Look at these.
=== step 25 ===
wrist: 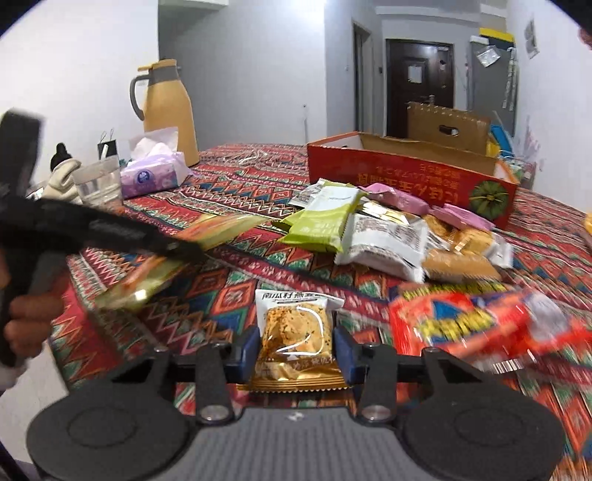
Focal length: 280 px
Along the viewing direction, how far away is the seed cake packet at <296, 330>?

133 millimeters.

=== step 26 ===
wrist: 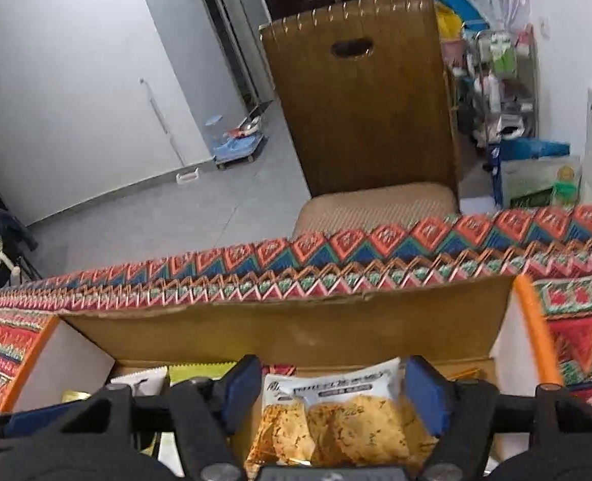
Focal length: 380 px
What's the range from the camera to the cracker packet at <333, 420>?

152 millimeters.

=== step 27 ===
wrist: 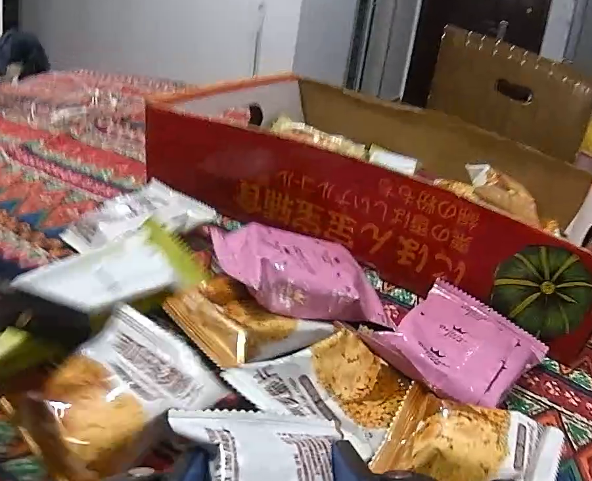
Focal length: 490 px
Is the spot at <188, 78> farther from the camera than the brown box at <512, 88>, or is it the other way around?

The spot at <188, 78>.

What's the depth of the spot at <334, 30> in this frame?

3092 millimeters.

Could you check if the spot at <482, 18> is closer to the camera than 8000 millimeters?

Yes.

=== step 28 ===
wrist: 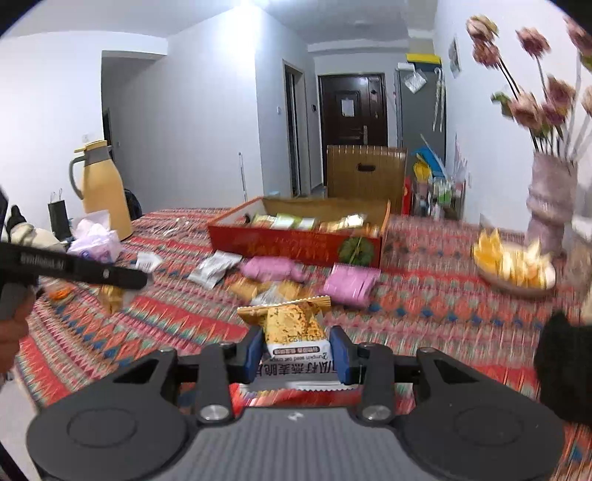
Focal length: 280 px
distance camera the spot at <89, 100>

1827 millimeters.

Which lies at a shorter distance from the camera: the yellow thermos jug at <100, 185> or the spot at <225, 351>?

The spot at <225, 351>.

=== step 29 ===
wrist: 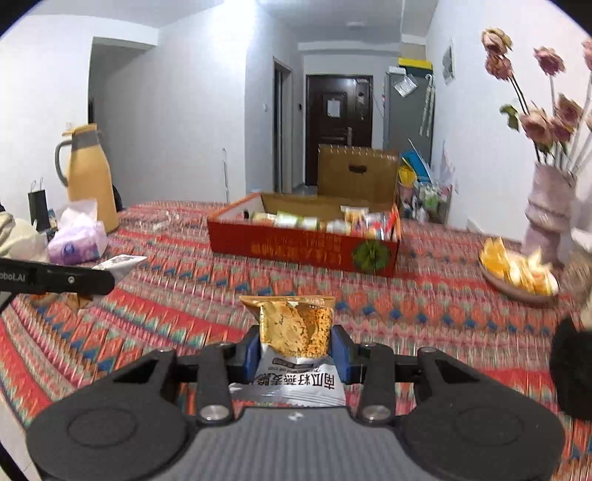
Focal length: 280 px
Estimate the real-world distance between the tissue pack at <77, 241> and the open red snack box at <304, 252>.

467 millimeters.

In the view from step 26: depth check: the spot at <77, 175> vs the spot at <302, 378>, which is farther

The spot at <77, 175>.

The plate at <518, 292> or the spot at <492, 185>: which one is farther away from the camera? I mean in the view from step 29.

The spot at <492, 185>.

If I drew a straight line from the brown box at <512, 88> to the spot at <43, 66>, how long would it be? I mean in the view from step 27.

2241 millimeters.

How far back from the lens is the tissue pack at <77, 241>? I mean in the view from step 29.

433 millimeters.

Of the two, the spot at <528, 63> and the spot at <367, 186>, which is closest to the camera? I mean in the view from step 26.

The spot at <367, 186>.

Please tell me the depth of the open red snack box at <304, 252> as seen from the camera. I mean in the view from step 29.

438 millimeters.

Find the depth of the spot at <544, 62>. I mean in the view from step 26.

1139 millimeters.

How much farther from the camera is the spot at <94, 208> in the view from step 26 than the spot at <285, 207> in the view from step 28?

2420 millimeters.

